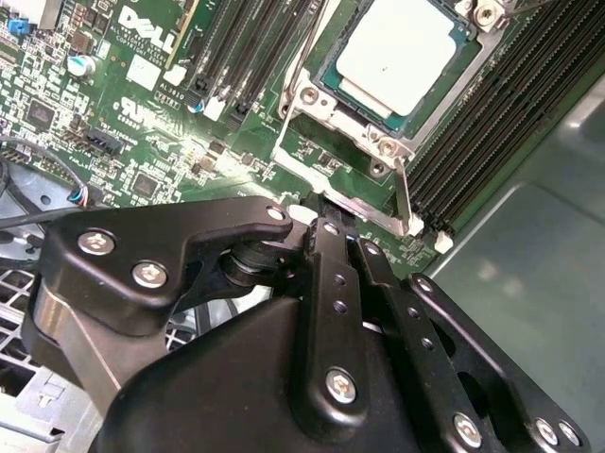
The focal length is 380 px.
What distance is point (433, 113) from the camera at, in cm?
About 18.5 cm.
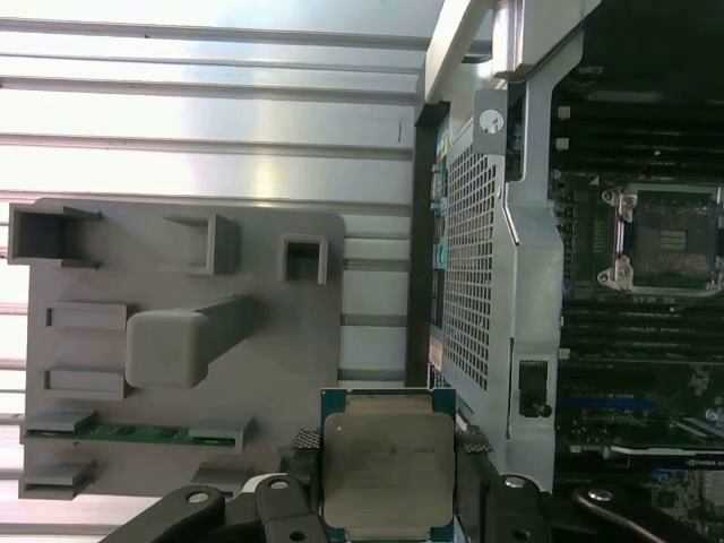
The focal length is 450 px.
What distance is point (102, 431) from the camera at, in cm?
About 29.9 cm.
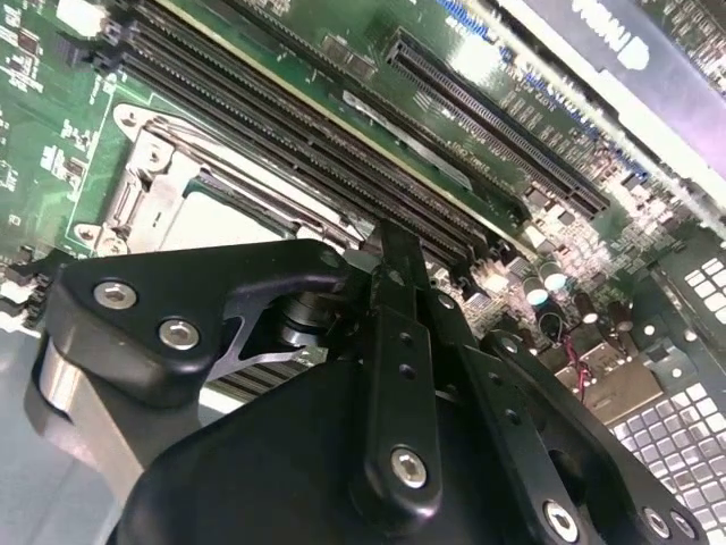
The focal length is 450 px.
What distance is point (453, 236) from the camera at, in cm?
About 16.9 cm.
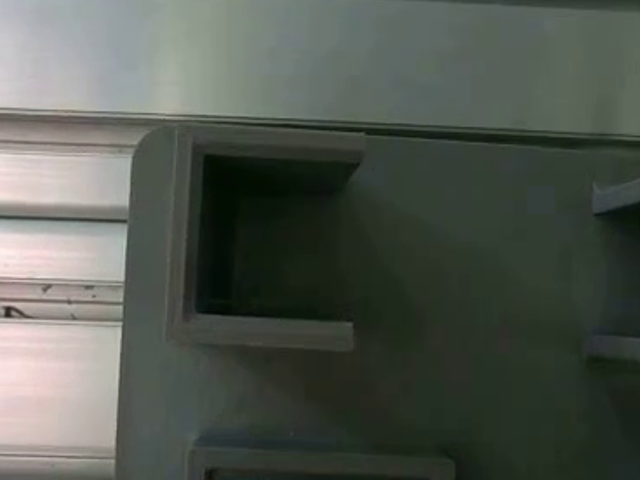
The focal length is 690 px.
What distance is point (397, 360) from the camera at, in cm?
About 15.9 cm.
